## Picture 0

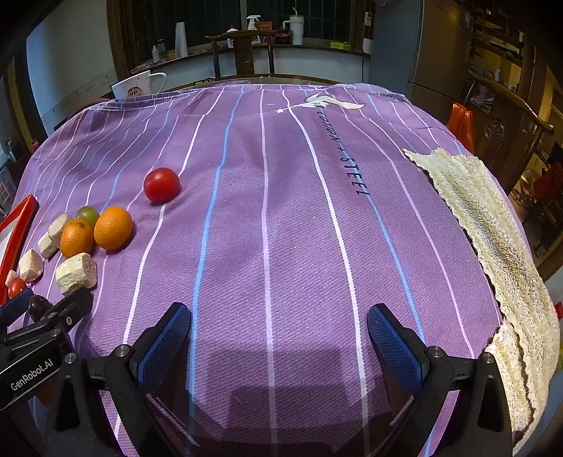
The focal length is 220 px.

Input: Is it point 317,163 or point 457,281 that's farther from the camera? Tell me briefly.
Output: Point 317,163 is the more distant one.
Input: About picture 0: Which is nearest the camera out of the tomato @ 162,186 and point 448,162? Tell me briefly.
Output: The nearer one is the tomato @ 162,186.
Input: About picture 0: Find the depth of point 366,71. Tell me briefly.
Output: Roughly 1198 mm.
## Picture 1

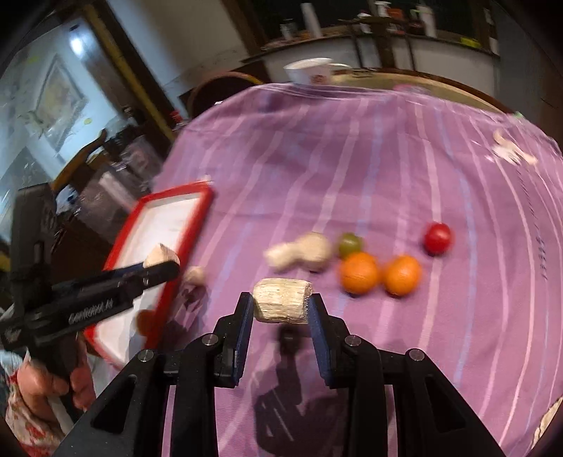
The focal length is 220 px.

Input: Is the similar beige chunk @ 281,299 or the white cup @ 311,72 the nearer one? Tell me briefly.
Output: It's the similar beige chunk.
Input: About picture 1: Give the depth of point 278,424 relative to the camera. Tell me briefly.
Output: Looks like 134 mm.
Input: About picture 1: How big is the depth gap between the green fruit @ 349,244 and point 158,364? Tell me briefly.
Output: Close to 122 mm.
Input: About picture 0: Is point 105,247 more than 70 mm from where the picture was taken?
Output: yes
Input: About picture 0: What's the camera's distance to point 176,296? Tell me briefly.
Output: That's 119 mm.
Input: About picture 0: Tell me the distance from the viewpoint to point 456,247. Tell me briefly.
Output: That's 138 mm.
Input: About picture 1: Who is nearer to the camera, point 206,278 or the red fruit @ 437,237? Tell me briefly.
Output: The red fruit @ 437,237, I think.
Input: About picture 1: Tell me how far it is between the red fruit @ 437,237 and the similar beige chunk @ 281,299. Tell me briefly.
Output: Roughly 147 mm in a straight line.
